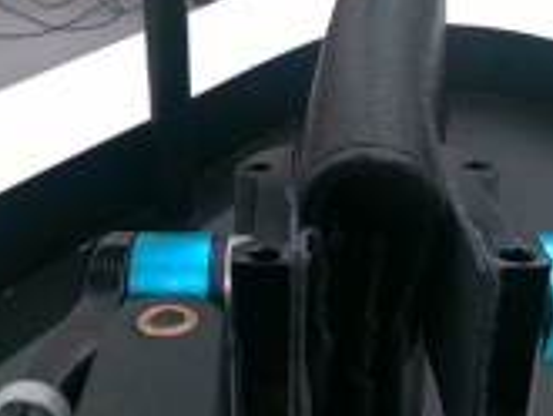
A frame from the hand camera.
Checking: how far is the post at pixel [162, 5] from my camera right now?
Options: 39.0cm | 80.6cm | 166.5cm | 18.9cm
18.9cm
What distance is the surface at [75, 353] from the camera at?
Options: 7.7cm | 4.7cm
7.7cm
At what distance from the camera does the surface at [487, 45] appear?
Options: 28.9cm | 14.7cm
28.9cm
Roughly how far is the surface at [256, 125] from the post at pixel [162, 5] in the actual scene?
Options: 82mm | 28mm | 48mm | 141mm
82mm
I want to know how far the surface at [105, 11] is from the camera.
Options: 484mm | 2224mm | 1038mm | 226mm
2224mm
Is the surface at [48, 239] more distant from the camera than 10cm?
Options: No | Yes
Yes
